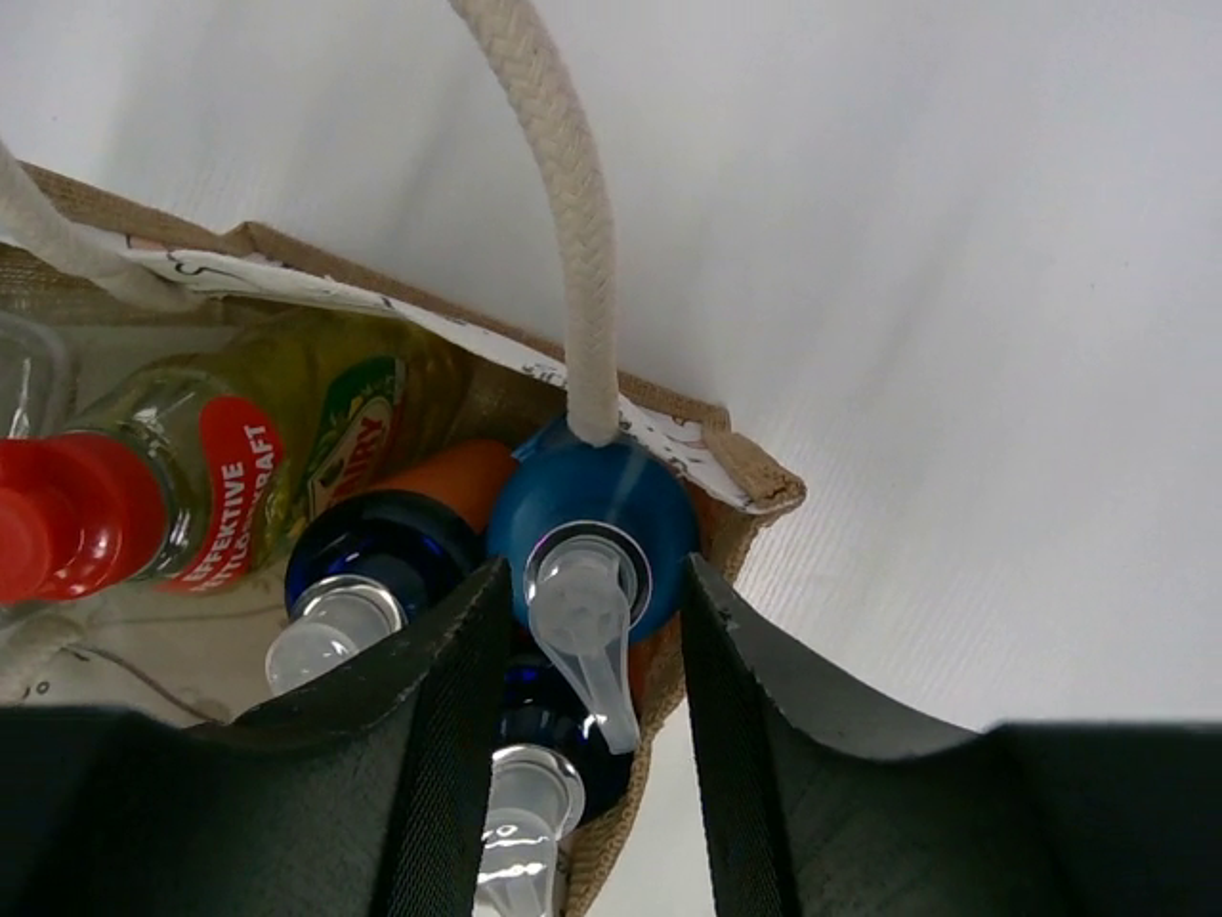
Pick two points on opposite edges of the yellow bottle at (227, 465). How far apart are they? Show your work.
Real size ≈ 5.3 cm
Opposite edges: (171, 357), (275, 555)
Apparent size = √((275 - 171)² + (555 - 357)²) = 224 px
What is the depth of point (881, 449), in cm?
32.3
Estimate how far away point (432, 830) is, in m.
0.081
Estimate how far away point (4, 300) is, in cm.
16.5
